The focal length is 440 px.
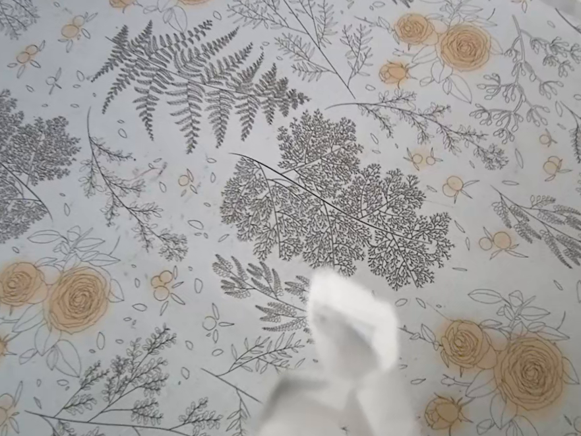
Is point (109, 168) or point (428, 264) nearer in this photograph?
point (428, 264)

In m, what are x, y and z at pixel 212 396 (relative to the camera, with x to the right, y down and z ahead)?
(-0.042, 0.098, 0.272)

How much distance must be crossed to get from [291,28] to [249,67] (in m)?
0.044

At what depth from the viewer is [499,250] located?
25.6 centimetres

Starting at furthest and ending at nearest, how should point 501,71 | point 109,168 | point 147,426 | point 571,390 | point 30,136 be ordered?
point 30,136, point 109,168, point 501,71, point 147,426, point 571,390

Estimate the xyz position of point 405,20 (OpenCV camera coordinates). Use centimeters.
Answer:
(8.9, -13.9, 33.5)

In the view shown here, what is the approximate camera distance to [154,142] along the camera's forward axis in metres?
0.346

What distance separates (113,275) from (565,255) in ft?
0.937

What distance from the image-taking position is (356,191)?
29.5 cm

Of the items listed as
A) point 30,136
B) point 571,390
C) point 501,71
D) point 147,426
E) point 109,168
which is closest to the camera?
point 571,390

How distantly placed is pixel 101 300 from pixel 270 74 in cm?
18.0

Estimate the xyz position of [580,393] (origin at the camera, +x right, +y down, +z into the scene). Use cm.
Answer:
(16.4, 9.4, 21.5)

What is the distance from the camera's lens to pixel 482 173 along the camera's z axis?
27.7cm

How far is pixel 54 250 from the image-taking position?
0.333 meters

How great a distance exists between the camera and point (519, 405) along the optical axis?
0.222 metres

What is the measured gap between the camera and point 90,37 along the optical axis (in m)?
0.393

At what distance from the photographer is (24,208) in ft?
1.149

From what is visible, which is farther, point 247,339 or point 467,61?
point 467,61

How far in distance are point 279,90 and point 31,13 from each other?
20.6cm

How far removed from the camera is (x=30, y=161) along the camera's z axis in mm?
363

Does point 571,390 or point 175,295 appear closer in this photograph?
point 571,390

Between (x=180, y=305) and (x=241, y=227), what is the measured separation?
58 millimetres

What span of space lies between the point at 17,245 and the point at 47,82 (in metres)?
0.116
